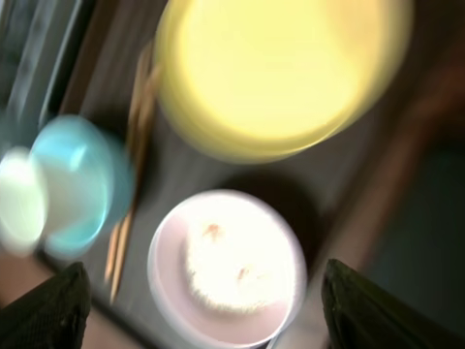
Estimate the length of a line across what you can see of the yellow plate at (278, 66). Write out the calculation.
Physical size ≈ 18.9 cm
Edges: (162, 80), (388, 80)
Size in the image = 388 − 162 = 226 px
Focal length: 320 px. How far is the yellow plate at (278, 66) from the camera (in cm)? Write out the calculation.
Depth = focal length × physical size / size in the image = 320 × 18.9 / 226 = 26.8 cm
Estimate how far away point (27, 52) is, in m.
0.292
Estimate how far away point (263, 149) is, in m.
0.267
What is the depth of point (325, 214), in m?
0.254
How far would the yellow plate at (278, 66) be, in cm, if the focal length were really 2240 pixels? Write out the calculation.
Depth = focal length × physical size / size in the image = 2240 × 18.9 / 226 = 187.3 cm
